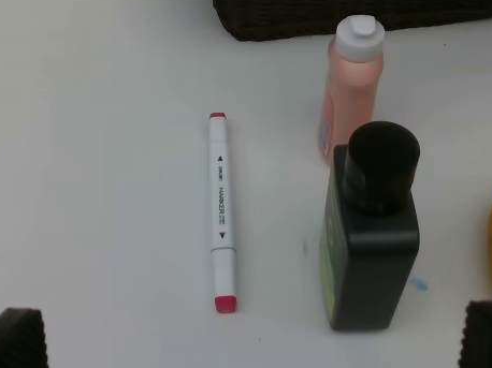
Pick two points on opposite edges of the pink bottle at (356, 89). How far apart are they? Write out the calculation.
True span ~ 3.1 cm
Edges: (326, 86), (375, 92)
Span in the image = sqrt((375 - 326)**2 + (92 - 86)**2) = 49 px
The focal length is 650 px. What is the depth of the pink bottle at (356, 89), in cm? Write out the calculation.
Depth = focal length * true span / span in the image = 650 * 3.1 / 49 = 41.1 cm
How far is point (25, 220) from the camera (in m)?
0.432
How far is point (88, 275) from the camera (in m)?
0.407
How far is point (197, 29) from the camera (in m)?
0.543
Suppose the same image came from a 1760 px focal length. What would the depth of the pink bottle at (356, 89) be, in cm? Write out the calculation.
Depth = focal length * true span / span in the image = 1760 * 3.1 / 49 = 111.3 cm
